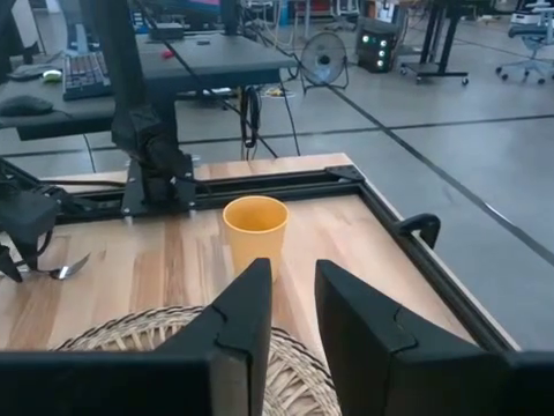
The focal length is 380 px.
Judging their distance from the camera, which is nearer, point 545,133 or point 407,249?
point 407,249

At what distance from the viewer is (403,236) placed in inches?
23.07

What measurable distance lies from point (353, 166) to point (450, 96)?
405.7cm

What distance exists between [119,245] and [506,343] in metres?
0.521

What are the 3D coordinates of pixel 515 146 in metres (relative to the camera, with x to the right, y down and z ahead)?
(1.921, -0.499, 3.138)

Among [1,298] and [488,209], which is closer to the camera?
[1,298]

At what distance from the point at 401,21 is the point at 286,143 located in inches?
109.29

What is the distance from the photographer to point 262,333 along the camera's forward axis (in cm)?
7.3

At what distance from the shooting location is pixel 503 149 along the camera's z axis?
3.064 meters

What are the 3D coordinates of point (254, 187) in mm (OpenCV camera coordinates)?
(-43, -37, 701)

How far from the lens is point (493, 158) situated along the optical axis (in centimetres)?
291.2

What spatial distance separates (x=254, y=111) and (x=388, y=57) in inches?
153.28

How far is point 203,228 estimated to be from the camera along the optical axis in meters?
0.610

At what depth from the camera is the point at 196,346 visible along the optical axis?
0.059 metres

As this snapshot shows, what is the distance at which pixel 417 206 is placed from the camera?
2.316 m

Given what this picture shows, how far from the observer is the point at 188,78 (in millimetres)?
919

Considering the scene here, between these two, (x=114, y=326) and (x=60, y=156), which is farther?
(x=60, y=156)
